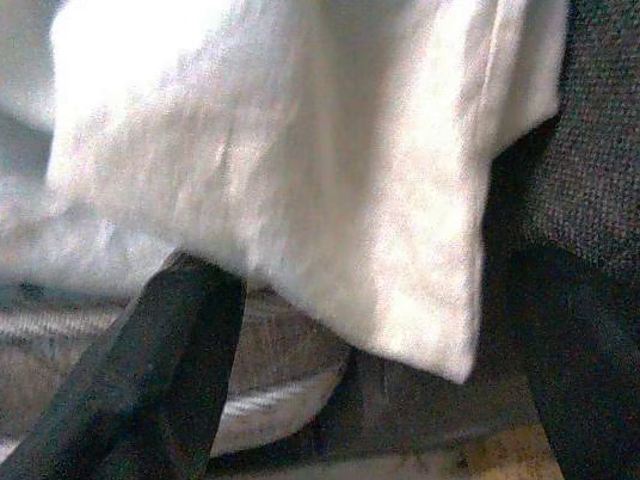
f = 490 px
What's nearer the camera in this picture, the spot at (572, 149) or the spot at (287, 209)?
[A] the spot at (287, 209)
[B] the spot at (572, 149)
A
Quick one: depth of the spot at (207, 134)?
[A] 7 centimetres
[B] 4 centimetres
A
How far away from the viewer does the spot at (346, 32) sit?
[A] 8 centimetres
[B] 3 centimetres
[C] 14 centimetres
[D] 5 centimetres
A
How far off is the spot at (121, 157) from whoever took this picture?
[A] 14 centimetres
[B] 7 centimetres
[C] 9 centimetres
B
Is the spot at (566, 400) nearer than 10 centimetres to the camera or not?
[A] Yes
[B] No
A
Looking at this photo, what's the depth of the spot at (346, 213)?
[A] 8 centimetres
[B] 13 centimetres
[C] 20 centimetres
A
